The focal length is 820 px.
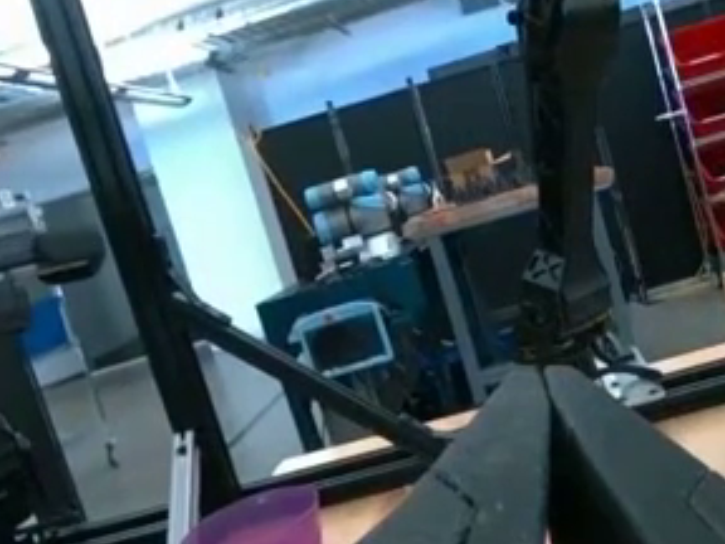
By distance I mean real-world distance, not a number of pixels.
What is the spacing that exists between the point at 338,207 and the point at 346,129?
1992mm

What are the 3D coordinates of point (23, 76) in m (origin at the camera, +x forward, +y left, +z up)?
(4.669, 1.838, 1.074)

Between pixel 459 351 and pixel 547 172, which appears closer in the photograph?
pixel 547 172

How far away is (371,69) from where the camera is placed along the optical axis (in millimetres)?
5167

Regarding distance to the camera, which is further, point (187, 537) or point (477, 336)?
point (477, 336)

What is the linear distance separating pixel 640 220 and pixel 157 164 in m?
2.94

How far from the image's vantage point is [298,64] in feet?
17.20

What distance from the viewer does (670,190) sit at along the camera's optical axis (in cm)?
447.5

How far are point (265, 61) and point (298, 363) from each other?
15.536 ft

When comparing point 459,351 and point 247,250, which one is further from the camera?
point 247,250

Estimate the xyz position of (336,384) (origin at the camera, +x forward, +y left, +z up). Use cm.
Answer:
(78.8, 2.3, -10.7)

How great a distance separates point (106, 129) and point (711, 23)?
421.1 cm

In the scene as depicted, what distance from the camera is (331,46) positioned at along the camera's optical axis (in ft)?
17.11

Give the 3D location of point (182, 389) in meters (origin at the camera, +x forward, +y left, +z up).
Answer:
(0.795, 0.167, -0.110)

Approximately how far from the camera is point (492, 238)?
11.024 feet

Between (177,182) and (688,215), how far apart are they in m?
3.06

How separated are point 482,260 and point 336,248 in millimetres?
707

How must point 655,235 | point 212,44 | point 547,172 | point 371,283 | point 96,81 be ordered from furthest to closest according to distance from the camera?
point 212,44
point 655,235
point 371,283
point 96,81
point 547,172

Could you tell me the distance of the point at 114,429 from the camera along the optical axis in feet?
12.80

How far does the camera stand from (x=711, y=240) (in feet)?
14.31

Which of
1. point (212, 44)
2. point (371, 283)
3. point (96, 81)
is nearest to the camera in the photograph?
point (96, 81)

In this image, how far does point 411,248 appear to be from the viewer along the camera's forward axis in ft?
9.47

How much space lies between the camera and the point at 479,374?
9.701 feet
